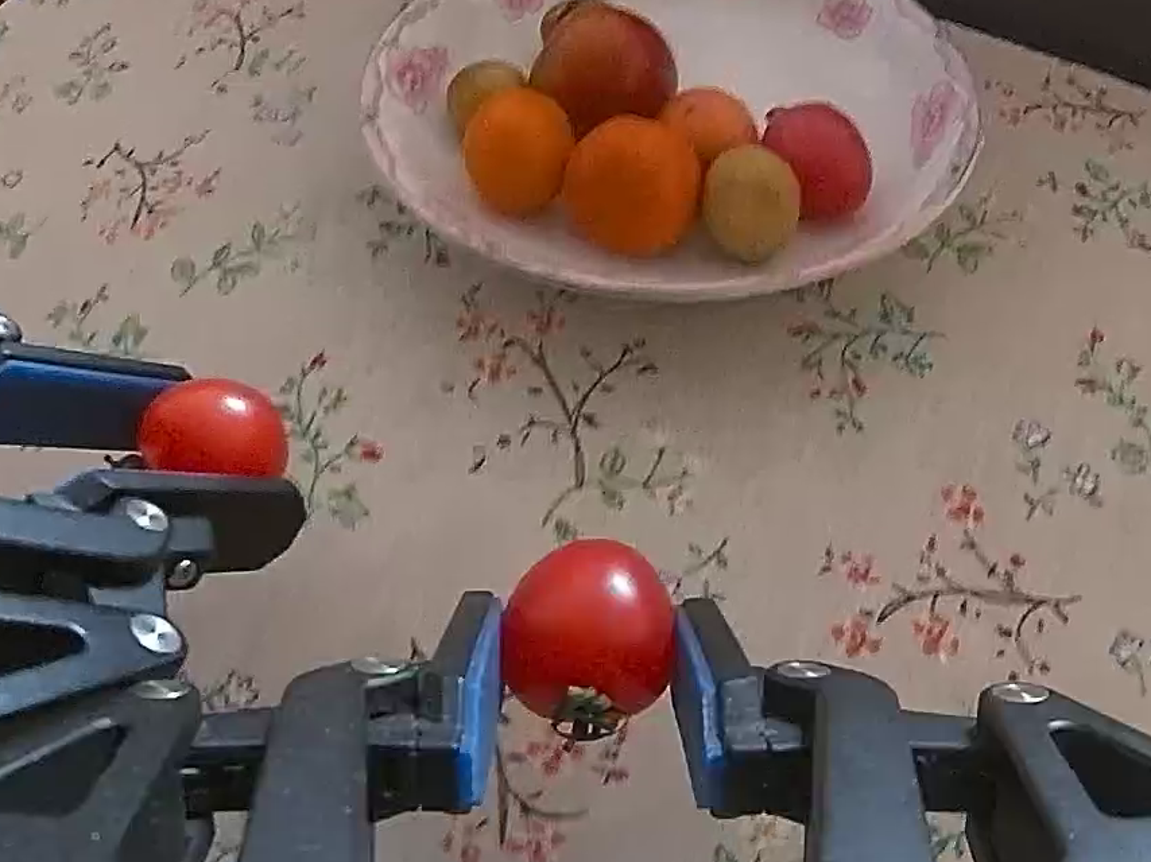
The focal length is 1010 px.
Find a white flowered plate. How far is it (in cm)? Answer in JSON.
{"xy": [771, 20], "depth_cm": 32.8}
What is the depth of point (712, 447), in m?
0.240
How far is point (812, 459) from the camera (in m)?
0.237
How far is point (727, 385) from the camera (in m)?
0.252
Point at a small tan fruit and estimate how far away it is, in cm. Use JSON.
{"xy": [748, 195], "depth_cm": 24.9}
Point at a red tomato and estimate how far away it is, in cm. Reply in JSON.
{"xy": [209, 420], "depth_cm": 17.3}
